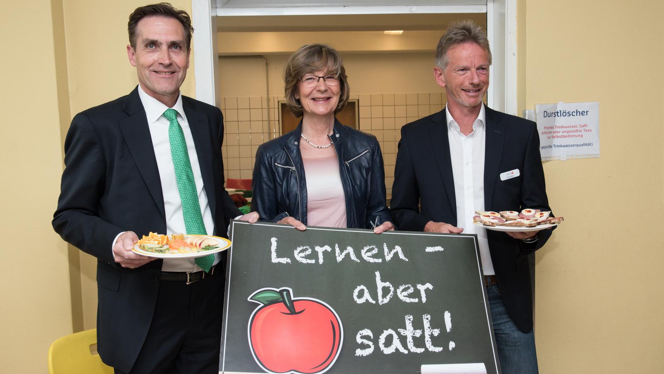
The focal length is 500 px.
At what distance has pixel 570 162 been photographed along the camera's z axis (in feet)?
8.06

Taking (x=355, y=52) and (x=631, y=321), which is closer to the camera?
(x=631, y=321)

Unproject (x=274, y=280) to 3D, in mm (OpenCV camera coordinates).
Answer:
(-190, 312, 1650)

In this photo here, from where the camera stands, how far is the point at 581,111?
245 centimetres

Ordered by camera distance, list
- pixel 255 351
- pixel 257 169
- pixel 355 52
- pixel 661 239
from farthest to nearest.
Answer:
1. pixel 355 52
2. pixel 661 239
3. pixel 257 169
4. pixel 255 351

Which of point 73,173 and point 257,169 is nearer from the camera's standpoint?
point 73,173

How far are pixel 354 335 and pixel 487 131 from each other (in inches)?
36.5

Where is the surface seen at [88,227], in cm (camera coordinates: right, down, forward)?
(-76, 13, 154)

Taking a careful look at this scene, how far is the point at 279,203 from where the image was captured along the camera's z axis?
81.7 inches

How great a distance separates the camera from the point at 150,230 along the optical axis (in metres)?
1.63

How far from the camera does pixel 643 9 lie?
8.06 ft

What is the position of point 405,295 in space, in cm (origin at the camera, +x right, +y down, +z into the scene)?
(25, 36, 167)

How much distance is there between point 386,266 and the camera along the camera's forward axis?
5.62 ft

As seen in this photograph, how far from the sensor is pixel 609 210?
2.49 meters

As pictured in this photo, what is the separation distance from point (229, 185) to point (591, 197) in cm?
368

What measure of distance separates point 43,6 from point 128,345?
157 centimetres

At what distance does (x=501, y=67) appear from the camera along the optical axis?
2.55 meters

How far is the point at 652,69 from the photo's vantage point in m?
2.47

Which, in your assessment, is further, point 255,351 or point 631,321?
point 631,321

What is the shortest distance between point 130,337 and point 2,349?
105cm

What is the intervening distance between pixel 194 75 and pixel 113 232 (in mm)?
1113

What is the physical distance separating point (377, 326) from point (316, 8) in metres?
1.70

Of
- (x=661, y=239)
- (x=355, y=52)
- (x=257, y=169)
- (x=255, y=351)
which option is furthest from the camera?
(x=355, y=52)
